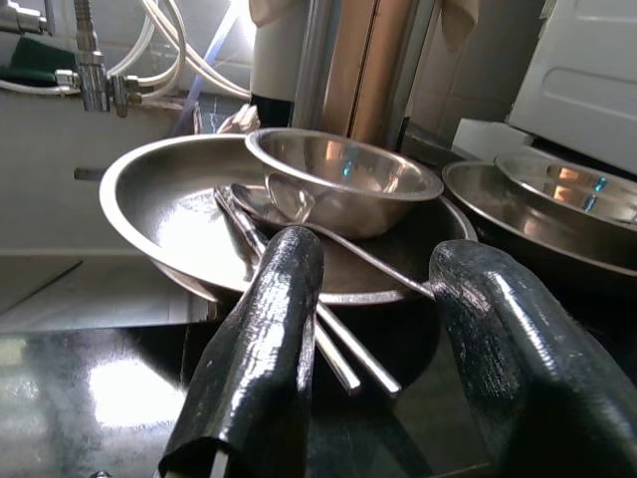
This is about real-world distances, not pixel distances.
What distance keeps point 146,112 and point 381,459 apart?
0.496 m

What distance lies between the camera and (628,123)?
16.24 inches

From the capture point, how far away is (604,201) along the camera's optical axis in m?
0.306

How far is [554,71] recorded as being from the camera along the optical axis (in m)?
0.484

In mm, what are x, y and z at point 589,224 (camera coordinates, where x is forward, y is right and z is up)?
(233, 160, 5)

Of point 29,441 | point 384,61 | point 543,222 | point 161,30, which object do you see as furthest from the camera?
point 161,30

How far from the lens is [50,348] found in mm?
144

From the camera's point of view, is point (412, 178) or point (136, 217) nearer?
point (136, 217)

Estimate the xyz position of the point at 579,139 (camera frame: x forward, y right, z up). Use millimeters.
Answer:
(458, 302, 108)

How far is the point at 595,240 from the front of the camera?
240 millimetres

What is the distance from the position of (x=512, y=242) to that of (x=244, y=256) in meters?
0.156

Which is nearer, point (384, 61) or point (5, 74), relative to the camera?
point (384, 61)

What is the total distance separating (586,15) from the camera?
449 millimetres

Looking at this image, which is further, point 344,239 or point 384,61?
point 384,61

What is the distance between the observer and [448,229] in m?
0.238

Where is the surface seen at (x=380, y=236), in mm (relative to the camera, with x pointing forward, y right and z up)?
(246, 38, -2)

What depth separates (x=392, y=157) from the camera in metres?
0.287

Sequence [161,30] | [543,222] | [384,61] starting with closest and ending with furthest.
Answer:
1. [543,222]
2. [384,61]
3. [161,30]

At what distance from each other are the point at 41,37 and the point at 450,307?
57.9cm

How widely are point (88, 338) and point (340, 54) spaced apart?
0.981ft

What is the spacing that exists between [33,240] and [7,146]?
131 mm

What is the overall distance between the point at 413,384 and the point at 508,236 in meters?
0.123

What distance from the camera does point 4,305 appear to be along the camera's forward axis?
471 mm
